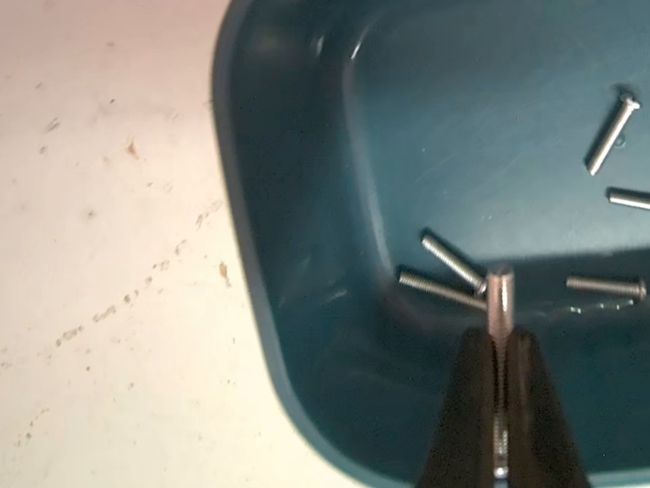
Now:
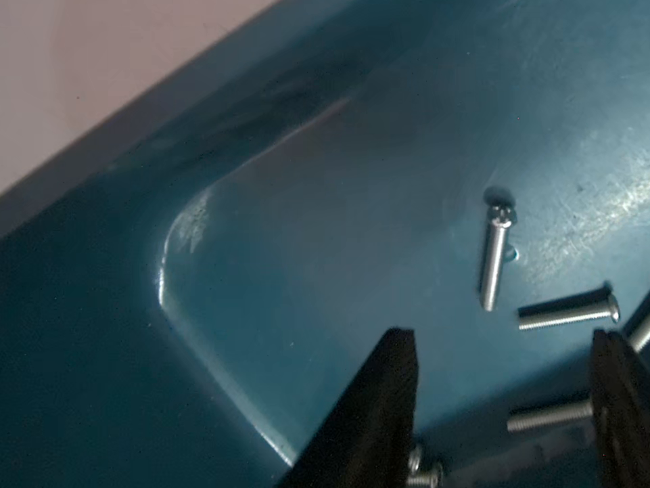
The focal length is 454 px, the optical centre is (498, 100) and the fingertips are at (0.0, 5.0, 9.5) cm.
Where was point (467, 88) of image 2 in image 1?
[641, 3]
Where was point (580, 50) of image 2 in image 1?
out of view
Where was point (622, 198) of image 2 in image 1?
out of view
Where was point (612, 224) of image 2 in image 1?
out of view
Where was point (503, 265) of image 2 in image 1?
[614, 143]
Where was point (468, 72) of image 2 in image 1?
out of view
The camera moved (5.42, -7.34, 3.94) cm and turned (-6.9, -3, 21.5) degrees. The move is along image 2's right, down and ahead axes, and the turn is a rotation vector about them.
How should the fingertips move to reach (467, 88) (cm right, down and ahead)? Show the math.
Same point in image 1: (641, 3)
Lens distortion: small
With the camera's turn undone = (641, 3) rotated by (6.9, 3, -21.5) degrees = (615, -111)
Shift in y = -111 - 88 = -199 px
Pixels from centre = -111 - 100 = -211 px
Depth = (focal length × move down - pixels from centre × move ahead) / shift = (454 × (-7.34) - (-211) × 3.94) / (-199) = (-3332.36 - (-831.34)) / (-199) = -2501.02 / (-199) = 12.6 cm
Right of the camera = (x - centre x) × depth / focal length = (467 - 498) × 12.6 / 454 = -0.9 cm
Down from the camera = (y - centre y) × depth / focal length = (88 - 100) × 12.6 / 454 = -0.3 cm
Offset = (right, down, depth) - fingertips = (-0.9, -0.3, 12.6) - (0.0, 5.0, 9.5) = (-0.9, -5.3, 3.1) cm
Is that point where the fingertips would close? no
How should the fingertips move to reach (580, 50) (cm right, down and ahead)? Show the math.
Same point in image 1: out of view, so can't triangulate
Depth ≈ 12.7 cm
Right of the camera = (x - centre x) × depth / focal length = (580 - 498) × 12.7 / 454 = 2.3 cm
Down from the camera = (y - centre y) × depth / focal length = (50 - 100) × 12.7 / 454 = -1.4 cm
Offset = (right, down, depth) - fingertips = (2.3, -1.4, 12.7) - (0.0, 5.0, 9.5) = (2.3, -6.4, 3.2) cm
Is that point where the fingertips would close? no
